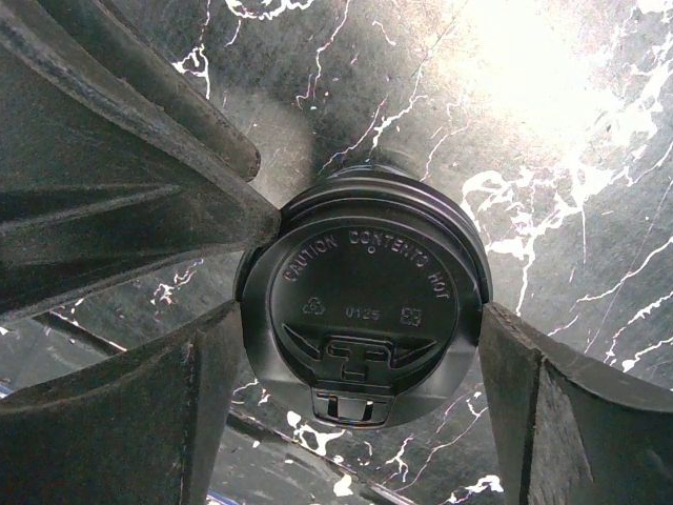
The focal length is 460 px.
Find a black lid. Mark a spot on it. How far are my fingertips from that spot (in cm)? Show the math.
Where the fingertips would meet: pixel (359, 311), depth: about 14.9 cm
Black lid: pixel (365, 289), depth: about 14.1 cm
Forward = object depth - fingertip depth = 14.1 - 14.9 = -0.8 cm
Right of the fingertips: about 0.2 cm
Down from the fingertips: about -0.7 cm
Distance = sqrt(forward^2 + right^2 + down^2) = sqrt((-0.8)^2 + 0.2^2 + (-0.7)^2) = 1.1 cm
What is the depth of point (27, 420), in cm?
5.6
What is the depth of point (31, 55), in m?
0.072
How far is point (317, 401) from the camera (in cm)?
15.5
